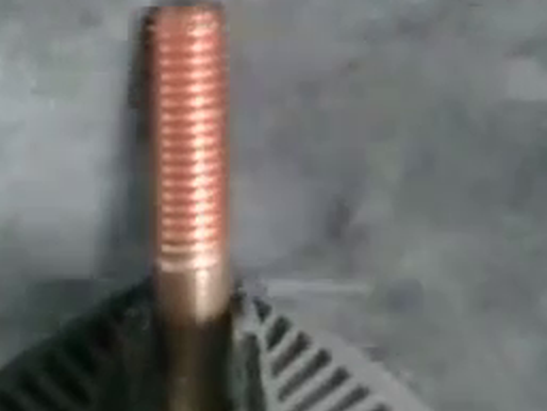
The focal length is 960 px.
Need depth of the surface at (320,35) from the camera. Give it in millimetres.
It's roughly 114 millimetres from the lens.
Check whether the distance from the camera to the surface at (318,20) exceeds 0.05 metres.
yep
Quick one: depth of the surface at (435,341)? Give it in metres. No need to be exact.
The depth is 0.13 metres.
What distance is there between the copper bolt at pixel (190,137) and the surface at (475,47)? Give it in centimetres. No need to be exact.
Roughly 4 centimetres in a straight line.
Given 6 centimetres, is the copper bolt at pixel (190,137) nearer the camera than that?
nope
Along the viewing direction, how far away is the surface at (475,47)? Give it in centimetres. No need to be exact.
The camera is 11 centimetres from the surface at (475,47).
